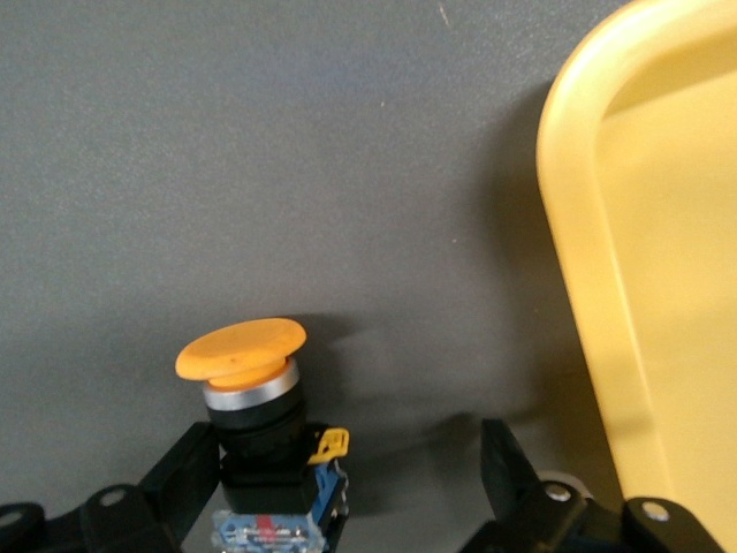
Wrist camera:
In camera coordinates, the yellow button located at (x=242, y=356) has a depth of 0.13 meters.
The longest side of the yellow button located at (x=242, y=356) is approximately 0.04 meters.
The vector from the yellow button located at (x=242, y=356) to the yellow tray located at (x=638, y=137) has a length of 0.14 meters.
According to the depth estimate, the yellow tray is 0.14 meters from the camera.
